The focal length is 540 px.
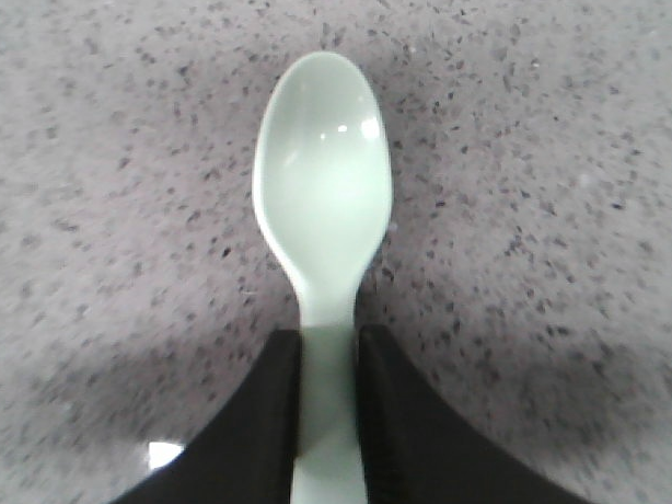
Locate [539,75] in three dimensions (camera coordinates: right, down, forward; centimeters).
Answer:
(5.5, -4.8, 14.6)

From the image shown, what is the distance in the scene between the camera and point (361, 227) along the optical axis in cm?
13.1

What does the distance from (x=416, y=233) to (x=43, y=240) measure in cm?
9.9

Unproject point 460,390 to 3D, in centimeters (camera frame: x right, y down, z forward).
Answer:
(3.2, 3.6, 14.2)

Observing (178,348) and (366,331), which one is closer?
(366,331)

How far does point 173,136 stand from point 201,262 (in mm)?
35

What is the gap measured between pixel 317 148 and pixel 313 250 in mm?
25

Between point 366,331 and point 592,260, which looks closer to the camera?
point 366,331

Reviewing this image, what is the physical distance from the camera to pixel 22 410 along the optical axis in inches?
5.58

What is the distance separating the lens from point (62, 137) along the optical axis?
5.69 inches

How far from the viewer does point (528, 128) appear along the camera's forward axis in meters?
0.145

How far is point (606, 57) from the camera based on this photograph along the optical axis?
146 millimetres

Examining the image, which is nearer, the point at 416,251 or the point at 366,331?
the point at 366,331

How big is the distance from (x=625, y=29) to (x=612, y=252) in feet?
0.200

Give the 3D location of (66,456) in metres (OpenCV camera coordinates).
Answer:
(-0.070, 0.053, 0.141)

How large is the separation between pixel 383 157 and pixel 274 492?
0.089 m

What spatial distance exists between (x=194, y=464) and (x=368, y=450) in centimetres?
4.5

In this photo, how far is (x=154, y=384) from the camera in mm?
142

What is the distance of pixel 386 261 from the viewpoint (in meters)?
0.143

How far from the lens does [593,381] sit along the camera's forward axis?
143mm

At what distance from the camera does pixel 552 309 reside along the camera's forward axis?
0.143 m
